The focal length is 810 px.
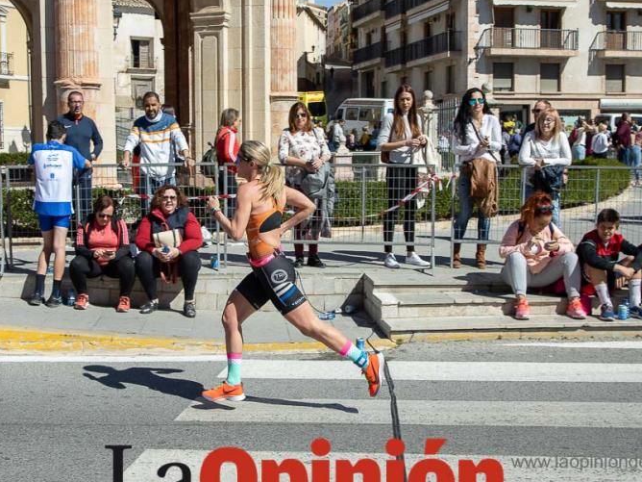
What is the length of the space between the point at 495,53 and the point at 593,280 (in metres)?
41.6

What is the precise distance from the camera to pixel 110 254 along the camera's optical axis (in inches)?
339

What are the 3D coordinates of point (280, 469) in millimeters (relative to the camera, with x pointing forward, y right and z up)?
(4567, -231, -1280)

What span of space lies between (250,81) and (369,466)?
13.0 metres

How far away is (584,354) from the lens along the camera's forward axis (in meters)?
7.35

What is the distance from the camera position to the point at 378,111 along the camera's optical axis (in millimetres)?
39288

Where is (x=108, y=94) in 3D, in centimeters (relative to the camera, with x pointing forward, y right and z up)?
(1428, -385, 264)

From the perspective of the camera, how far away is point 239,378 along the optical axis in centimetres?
577

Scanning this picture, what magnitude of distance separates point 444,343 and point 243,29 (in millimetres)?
10516

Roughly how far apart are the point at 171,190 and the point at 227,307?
3.03 m

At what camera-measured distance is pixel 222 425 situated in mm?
5298

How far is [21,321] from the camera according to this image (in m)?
7.82

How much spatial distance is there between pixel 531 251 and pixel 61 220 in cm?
493

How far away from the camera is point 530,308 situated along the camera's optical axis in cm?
833

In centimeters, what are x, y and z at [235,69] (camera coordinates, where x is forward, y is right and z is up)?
(1660, -177, 356)

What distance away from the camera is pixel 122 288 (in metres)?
8.52

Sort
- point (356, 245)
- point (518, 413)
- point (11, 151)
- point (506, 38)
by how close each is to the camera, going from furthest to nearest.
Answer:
point (506, 38)
point (11, 151)
point (356, 245)
point (518, 413)

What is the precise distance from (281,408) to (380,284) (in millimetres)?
3207

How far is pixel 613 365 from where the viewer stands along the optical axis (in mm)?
6965

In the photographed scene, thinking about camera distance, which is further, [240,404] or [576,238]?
[576,238]

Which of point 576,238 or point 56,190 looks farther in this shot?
point 576,238

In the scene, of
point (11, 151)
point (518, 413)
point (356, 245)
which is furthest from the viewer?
point (11, 151)

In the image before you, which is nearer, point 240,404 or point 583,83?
point 240,404
